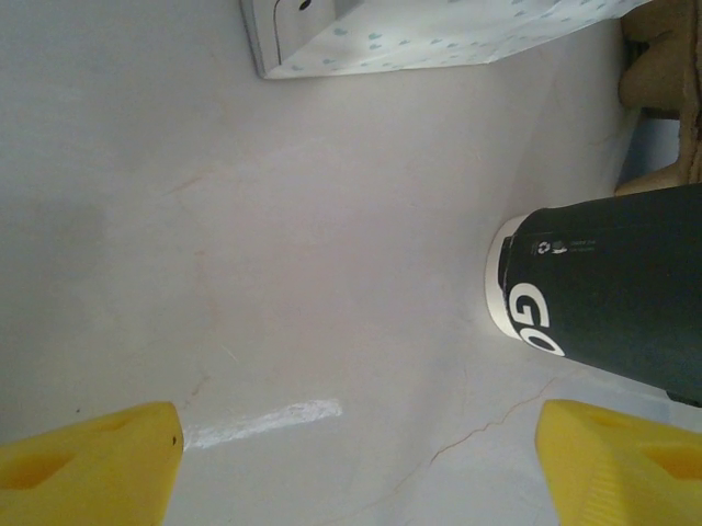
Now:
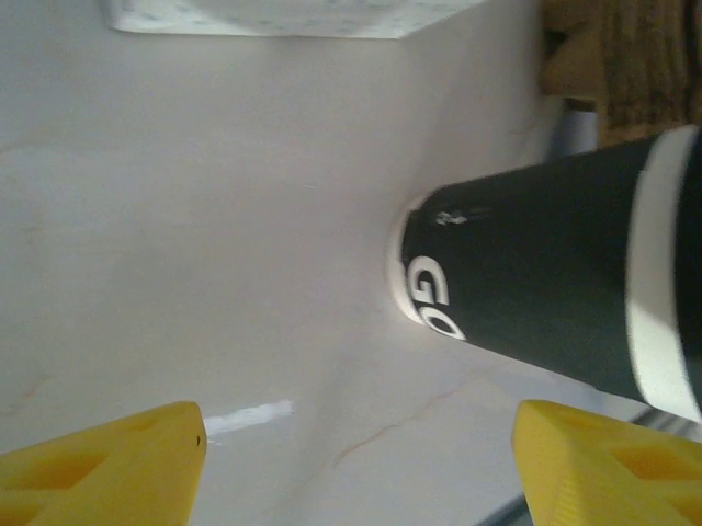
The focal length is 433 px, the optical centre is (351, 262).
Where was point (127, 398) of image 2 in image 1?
[267, 397]
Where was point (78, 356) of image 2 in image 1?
[231, 361]
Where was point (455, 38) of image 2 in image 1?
[539, 58]
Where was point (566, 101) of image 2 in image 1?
[643, 109]
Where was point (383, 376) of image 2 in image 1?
[472, 382]
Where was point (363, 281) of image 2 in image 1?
[456, 292]
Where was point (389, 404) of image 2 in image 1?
[478, 409]
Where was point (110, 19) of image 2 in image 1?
[263, 71]
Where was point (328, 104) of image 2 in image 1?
[428, 130]
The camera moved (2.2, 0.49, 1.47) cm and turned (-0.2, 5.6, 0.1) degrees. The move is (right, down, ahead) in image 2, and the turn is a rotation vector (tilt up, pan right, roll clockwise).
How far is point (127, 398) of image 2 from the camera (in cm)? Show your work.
Match in image 1: (267, 397)
Lens distortion: small
Corrected for the turn = (267, 397) rotated by (0.2, -5.6, -0.1) degrees = (222, 399)
Parallax in x = 222 - 127 = 95 px
Pixels from centre = 222 - 351 = -129 px
Depth = (focal length × move right - pixels from centre × move ahead) / parallax = (433 × 2.2 - (-129) × 1.47) / 95 = (952.6 - (-189.63)) / 95 = 1142.23 / 95 = 12.0 cm
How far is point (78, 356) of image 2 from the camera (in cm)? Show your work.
Match in image 1: (231, 361)
Lens distortion: small
Corrected for the turn = (231, 361) rotated by (0.2, -5.6, -0.1) degrees = (184, 363)
Parallax in x = 184 - 78 = 106 px
Pixels from centre = 184 - 351 = -167 px
Depth = (focal length × move right - pixels from centre × move ahead) / parallax = (433 × 2.2 - (-167) × 1.47) / 106 = (952.6 - (-245.49)) / 106 = 1198.09 / 106 = 11.3 cm
